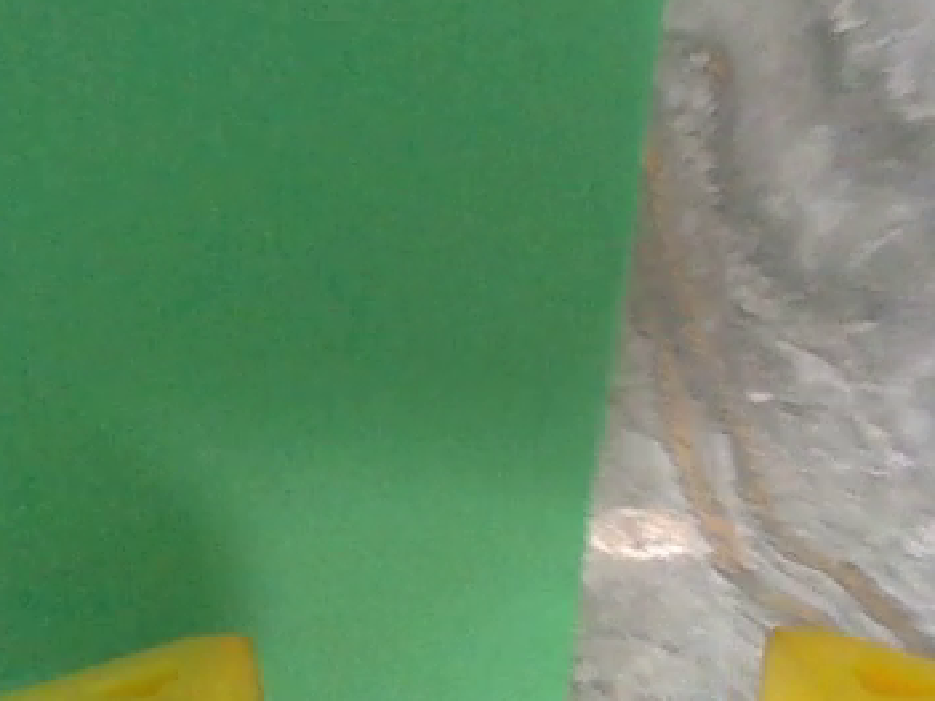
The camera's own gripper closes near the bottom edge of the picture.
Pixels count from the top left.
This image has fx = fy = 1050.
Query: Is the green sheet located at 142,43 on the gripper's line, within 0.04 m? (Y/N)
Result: N.
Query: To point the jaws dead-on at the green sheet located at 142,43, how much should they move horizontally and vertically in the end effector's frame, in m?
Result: left by 0.029, up by 0.054
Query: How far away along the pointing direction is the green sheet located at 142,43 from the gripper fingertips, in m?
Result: 0.014
